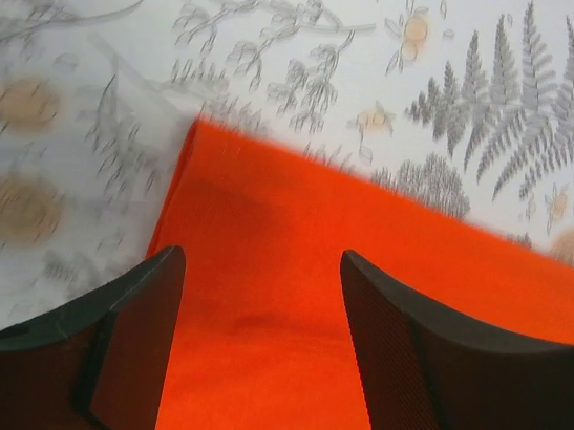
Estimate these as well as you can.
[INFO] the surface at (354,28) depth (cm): 17.7
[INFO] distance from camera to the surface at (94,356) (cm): 7.4
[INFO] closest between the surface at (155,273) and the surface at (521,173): surface at (155,273)
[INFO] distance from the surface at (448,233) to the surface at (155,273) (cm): 17.0
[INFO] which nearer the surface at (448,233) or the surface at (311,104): surface at (311,104)
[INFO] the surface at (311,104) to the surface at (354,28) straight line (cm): 3.7
